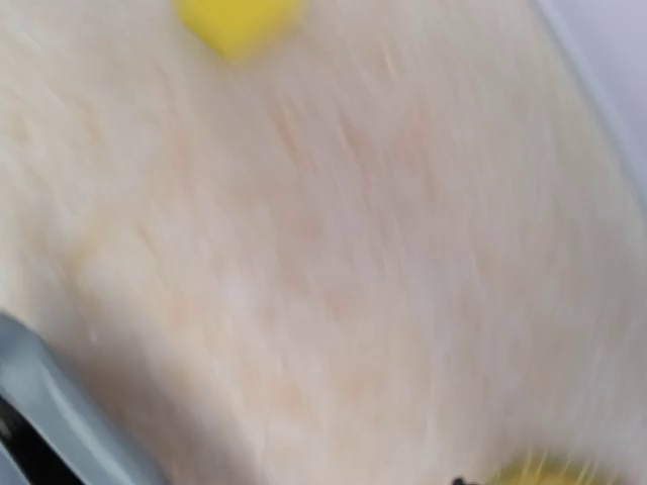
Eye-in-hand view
The z-distance from the camera to the spot at pixel (268, 182) is 38.3 cm.
By my estimate, the spot at pixel (330, 426) is 34.1 cm from the camera.
The direct distance between the spot at pixel (459, 295) and the spot at pixel (268, 182) works out to 17.1 cm.
